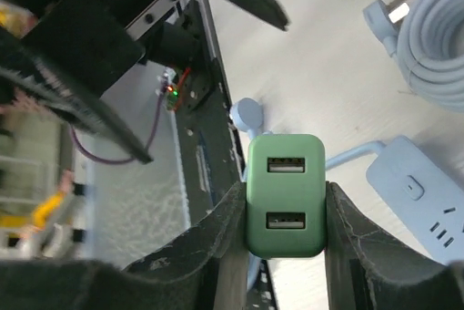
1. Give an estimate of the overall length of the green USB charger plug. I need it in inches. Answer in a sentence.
The span of the green USB charger plug along its longest direction is 1.5 inches.
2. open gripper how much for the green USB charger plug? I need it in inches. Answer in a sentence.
The green USB charger plug is roughly 1.0 inches across.
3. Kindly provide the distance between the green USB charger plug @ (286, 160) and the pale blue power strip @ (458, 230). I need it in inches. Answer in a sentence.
The distance of the green USB charger plug @ (286, 160) from the pale blue power strip @ (458, 230) is about 6.2 inches.
